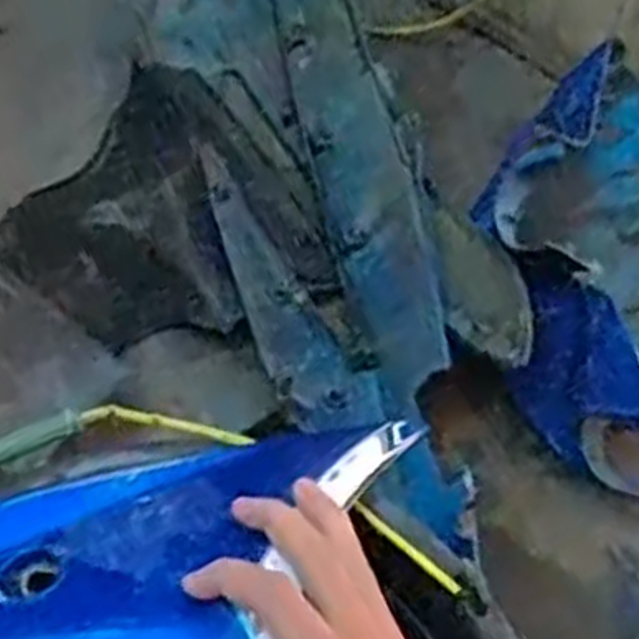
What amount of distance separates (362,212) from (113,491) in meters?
0.50

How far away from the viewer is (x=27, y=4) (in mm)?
1290

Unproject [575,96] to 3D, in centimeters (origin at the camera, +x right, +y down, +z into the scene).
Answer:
(20.9, -18.1, 90.9)

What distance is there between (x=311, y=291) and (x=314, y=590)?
1.537 feet

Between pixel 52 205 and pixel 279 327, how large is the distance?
0.27 meters

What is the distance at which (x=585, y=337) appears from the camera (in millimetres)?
829

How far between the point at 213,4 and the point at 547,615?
2.546 feet

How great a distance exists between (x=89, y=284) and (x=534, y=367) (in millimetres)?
379

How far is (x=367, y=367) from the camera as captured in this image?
0.85 metres

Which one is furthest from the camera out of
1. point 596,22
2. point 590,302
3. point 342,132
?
point 596,22

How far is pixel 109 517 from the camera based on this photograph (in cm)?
51.0

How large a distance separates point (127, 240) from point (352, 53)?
0.990ft

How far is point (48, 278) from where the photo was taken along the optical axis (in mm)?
950

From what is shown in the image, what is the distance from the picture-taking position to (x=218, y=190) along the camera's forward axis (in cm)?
94.2

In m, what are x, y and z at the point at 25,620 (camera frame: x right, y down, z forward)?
(-0.129, 0.132, 0.471)

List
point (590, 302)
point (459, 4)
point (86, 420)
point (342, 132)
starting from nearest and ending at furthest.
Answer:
point (86, 420) < point (590, 302) < point (342, 132) < point (459, 4)

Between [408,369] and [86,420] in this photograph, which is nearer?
[86,420]

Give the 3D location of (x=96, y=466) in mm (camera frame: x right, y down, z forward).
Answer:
(-116, 76, 563)

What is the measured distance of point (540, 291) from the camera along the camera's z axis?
2.765 feet

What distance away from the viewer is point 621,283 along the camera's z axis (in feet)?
3.07

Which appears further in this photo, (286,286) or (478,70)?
(478,70)

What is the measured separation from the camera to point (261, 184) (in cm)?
101.1

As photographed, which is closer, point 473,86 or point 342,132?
point 342,132
